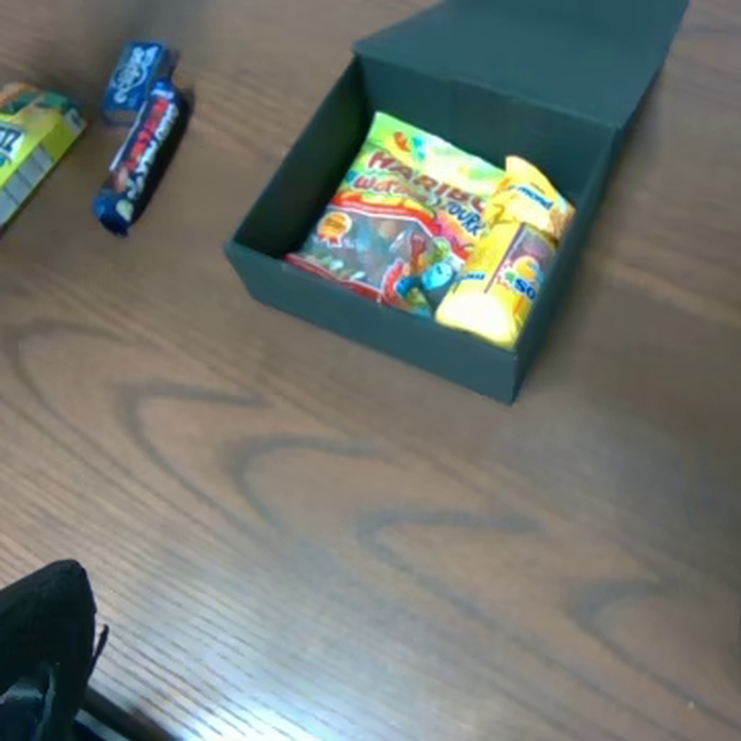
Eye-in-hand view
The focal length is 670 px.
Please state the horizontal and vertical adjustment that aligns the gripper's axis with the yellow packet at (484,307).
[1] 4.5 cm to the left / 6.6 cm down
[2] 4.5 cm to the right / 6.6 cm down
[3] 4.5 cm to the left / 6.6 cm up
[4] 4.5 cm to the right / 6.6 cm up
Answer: 2
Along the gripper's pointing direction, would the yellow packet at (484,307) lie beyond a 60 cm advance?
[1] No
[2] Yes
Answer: 1
